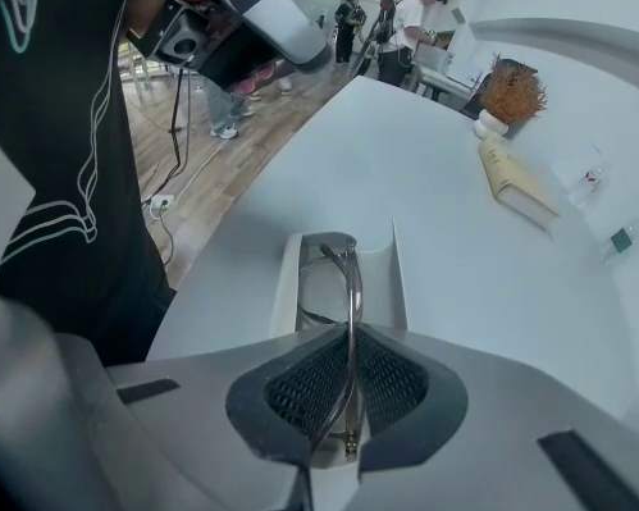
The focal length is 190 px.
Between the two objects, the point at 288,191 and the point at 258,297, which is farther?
the point at 288,191

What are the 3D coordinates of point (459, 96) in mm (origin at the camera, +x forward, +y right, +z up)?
(1031, 1140, 1334)

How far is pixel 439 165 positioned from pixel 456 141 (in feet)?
0.59

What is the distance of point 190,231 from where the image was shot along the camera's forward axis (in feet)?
3.24

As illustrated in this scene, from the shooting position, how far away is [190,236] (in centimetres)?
97.5

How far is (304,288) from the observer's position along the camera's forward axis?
161mm

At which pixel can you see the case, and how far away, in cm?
[387, 273], 16.9 cm

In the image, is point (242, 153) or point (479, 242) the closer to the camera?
point (479, 242)

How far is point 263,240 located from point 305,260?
0.05 m

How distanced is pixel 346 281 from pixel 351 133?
0.27 m

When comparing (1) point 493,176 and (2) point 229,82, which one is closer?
(2) point 229,82

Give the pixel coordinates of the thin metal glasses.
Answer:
(351, 292)

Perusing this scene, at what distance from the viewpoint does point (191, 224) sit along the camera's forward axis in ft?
3.31

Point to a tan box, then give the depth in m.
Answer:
(516,183), 0.217 m

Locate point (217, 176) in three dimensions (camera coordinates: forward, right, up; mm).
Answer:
(1191, -706, 512)

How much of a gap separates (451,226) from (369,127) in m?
0.24

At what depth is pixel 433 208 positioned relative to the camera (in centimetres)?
22.2

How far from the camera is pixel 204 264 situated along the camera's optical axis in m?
0.16

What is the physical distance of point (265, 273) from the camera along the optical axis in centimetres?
16.5

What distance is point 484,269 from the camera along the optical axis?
182 millimetres

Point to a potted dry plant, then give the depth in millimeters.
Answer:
[509, 92], 244 millimeters
